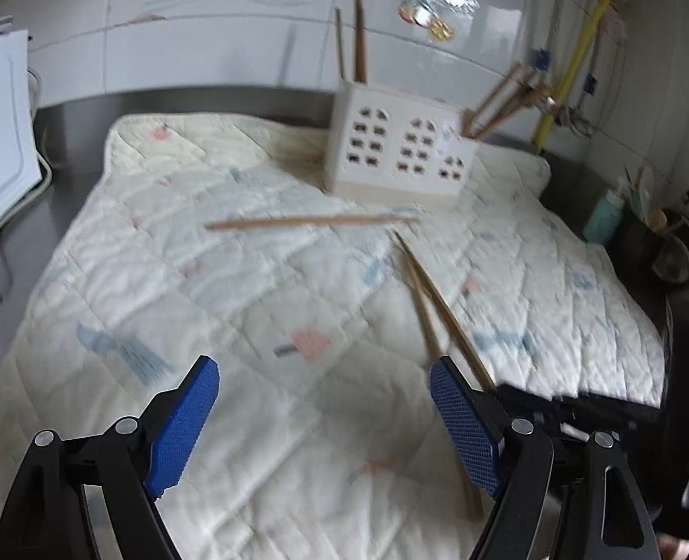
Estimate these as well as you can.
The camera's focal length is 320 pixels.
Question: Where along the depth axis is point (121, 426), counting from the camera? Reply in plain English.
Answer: Looking through the camera, point (121, 426) is about 2.5in away.

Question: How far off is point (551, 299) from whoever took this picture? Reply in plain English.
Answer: The distance between the lens and point (551, 299) is 12.2in.

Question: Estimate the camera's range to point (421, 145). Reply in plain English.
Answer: The distance from the camera to point (421, 145) is 13.9in.

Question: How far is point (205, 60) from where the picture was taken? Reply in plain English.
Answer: The camera's distance to point (205, 60) comes out to 13.3in.

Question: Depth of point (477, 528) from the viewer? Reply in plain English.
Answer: The estimated depth of point (477, 528) from the camera is 5.0in.

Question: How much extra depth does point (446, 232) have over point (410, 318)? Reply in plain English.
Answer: Subtracting the depth of point (410, 318) from that of point (446, 232) gives 4.9in.

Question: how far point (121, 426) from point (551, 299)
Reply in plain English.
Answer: Measured point to point, point (121, 426) and point (551, 299) are 15.2in apart.

